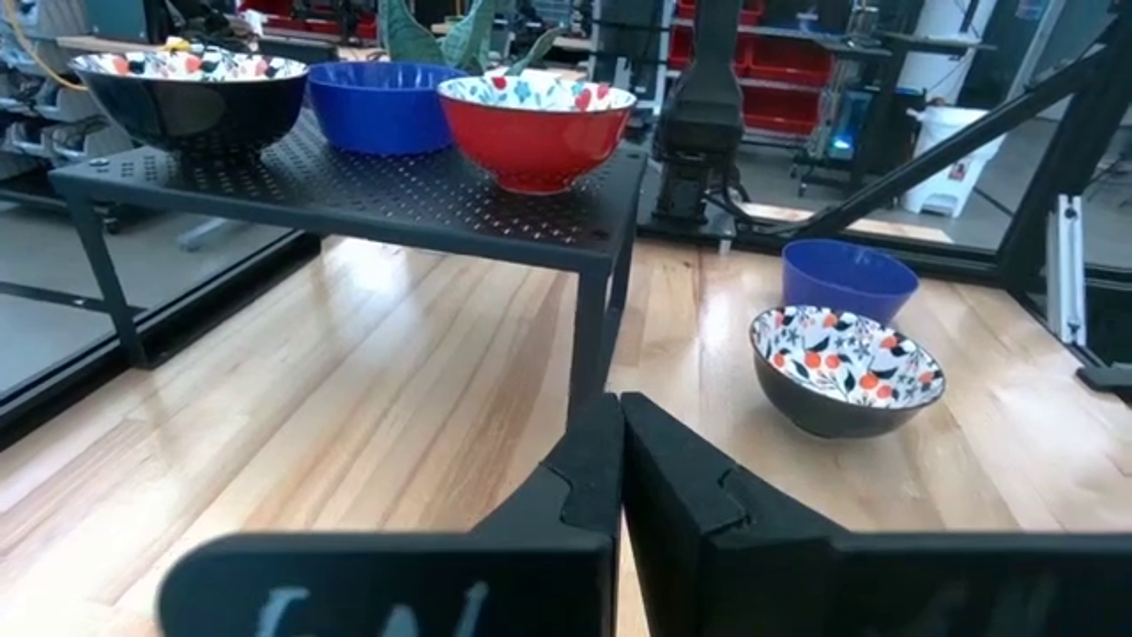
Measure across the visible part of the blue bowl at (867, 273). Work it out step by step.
Physical size: about 11.1 cm
Opposite edges: (783, 266), (911, 293)
Apparent size = sqrt((911 - 783)^2 + (293 - 266)^2) = 131 px
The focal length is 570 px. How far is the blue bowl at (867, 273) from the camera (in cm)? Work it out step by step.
Depth = focal length * physical size / apparent size = 570 * 11.1 / 131 = 48.3 cm
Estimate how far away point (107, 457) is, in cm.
31.9
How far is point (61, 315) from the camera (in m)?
1.92
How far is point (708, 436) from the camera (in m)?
0.38
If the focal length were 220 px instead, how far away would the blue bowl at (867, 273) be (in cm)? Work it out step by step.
Depth = focal length * physical size / apparent size = 220 * 11.1 / 131 = 18.6 cm
